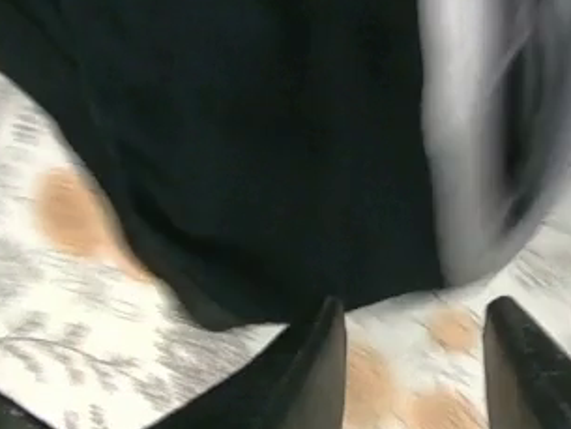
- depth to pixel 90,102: 32.5 cm
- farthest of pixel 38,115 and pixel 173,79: pixel 38,115
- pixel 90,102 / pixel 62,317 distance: 11.8 cm
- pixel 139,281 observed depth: 36.1 cm
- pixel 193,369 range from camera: 35.8 cm
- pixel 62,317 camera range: 39.4 cm
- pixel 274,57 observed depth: 28.1 cm
